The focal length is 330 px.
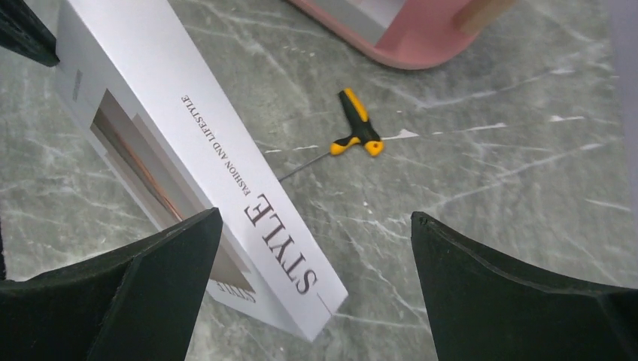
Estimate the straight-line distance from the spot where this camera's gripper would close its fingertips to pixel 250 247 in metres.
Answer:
0.046

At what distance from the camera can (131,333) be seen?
84 millimetres

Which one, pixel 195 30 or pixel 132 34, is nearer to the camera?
pixel 132 34

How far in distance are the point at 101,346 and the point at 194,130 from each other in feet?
0.374

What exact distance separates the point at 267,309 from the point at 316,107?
0.725 ft

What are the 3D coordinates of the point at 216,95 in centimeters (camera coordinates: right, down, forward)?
(-5.8, -4.5, 17.5)

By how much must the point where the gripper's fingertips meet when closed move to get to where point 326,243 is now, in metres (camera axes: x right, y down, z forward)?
(0.007, 0.051, 0.206)

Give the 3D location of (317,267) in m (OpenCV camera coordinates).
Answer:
(-0.005, 0.053, 0.195)

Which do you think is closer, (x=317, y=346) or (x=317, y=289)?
(x=317, y=289)

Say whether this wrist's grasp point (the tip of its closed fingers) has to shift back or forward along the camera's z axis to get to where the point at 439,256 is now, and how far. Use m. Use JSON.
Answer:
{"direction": "back", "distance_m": 0.037}

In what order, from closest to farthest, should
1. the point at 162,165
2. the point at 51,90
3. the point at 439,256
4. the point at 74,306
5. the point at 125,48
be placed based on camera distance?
the point at 74,306
the point at 439,256
the point at 125,48
the point at 162,165
the point at 51,90

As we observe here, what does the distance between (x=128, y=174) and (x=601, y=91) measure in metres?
0.538

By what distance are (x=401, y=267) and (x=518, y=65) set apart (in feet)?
0.924

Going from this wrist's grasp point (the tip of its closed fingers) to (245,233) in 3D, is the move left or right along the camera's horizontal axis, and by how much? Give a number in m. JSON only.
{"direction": "left", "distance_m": 0.036}

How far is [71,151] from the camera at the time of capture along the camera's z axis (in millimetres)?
321

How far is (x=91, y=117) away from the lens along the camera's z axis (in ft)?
0.745

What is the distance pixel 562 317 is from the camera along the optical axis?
54 millimetres

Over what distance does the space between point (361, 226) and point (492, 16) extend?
0.248 metres

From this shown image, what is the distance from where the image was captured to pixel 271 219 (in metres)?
0.182

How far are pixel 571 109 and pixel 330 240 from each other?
1.115 feet

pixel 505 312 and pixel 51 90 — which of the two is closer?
pixel 505 312

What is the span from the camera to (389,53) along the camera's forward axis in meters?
0.339

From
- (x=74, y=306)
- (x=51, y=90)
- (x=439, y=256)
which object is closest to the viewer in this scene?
(x=74, y=306)

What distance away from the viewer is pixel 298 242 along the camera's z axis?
0.190 meters

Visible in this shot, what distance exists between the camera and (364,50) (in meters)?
0.345

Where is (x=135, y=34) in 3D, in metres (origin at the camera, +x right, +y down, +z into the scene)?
(-0.092, -0.070, 0.158)

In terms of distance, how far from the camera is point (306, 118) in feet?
1.164
